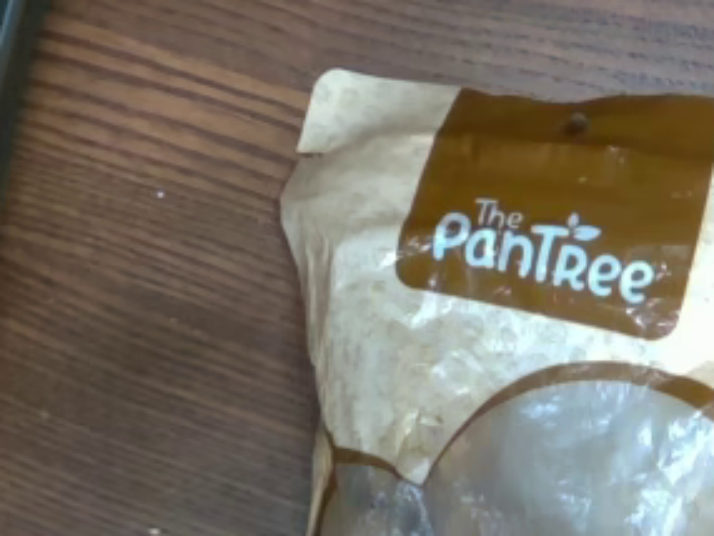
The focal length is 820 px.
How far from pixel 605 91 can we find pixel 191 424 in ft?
0.53

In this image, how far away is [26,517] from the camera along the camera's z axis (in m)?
0.25

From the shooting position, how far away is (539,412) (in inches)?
7.72

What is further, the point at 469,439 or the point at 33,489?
the point at 33,489

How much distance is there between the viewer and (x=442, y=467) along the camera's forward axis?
19.5cm

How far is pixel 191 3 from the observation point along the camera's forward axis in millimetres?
252

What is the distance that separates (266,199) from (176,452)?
8.4cm

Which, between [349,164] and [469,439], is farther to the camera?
[349,164]

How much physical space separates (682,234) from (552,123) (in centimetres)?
4.7

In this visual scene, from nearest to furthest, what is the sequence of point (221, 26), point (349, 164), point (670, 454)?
point (670, 454) < point (349, 164) < point (221, 26)

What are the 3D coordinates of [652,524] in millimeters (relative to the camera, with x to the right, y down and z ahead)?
(68, 59, 185)

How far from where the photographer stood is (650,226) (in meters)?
0.20

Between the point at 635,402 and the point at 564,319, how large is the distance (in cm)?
2.5

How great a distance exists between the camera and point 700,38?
245mm

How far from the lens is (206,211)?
0.825 ft

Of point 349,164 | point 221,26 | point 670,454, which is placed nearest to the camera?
point 670,454

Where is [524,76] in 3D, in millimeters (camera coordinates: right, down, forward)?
(50, -57, 247)

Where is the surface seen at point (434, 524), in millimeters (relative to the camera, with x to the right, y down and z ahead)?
(19, 62, 193)

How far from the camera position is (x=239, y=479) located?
25.1 centimetres

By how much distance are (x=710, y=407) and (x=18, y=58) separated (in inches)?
7.95

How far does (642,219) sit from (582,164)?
0.02 meters

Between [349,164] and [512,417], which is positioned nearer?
[512,417]

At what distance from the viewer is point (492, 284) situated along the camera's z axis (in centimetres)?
20.4
